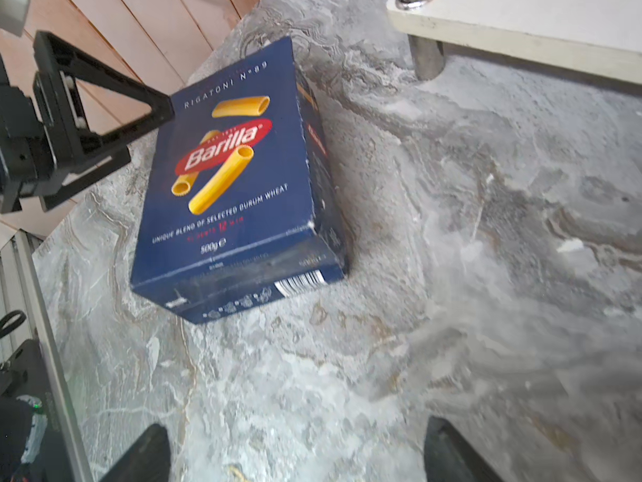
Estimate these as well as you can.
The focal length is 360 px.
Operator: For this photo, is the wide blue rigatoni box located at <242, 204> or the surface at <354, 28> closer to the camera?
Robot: the wide blue rigatoni box located at <242, 204>
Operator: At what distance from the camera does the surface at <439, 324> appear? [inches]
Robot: 9 inches
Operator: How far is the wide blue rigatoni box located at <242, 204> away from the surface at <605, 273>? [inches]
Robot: 8 inches
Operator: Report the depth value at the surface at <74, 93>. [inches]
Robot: 7 inches
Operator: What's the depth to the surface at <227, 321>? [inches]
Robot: 11 inches
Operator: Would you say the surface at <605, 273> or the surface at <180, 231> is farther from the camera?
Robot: the surface at <180, 231>
